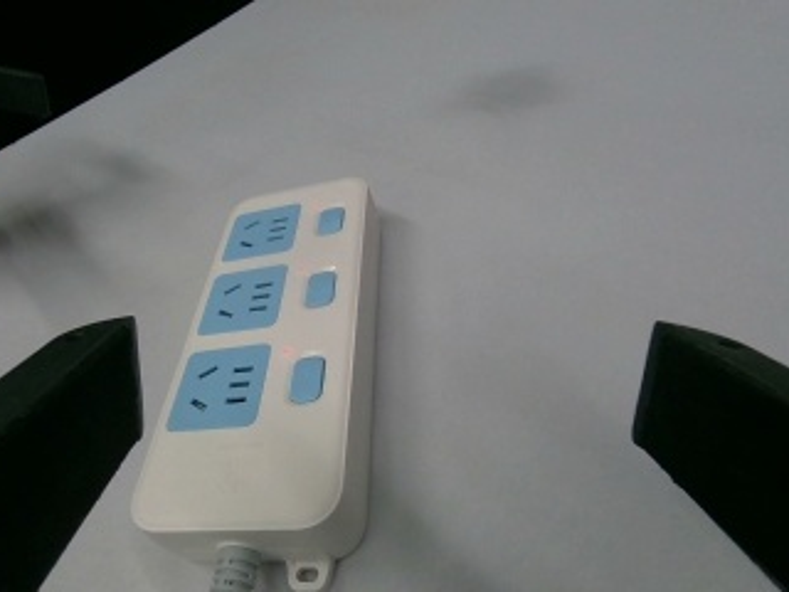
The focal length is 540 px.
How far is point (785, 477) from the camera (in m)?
0.06
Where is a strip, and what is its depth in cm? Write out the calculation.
Location: (272, 358)
Endpoints: (173, 380), (370, 387)
Apparent span = √((370 - 173)² + (387 - 380)²) = 197 px
Actual span ≈ 7.3 cm
Distance from the camera = focal length · actual span / apparent span = 540 · 7.3 / 197 = 20.0 cm
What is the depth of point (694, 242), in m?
0.21
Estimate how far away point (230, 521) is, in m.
0.15
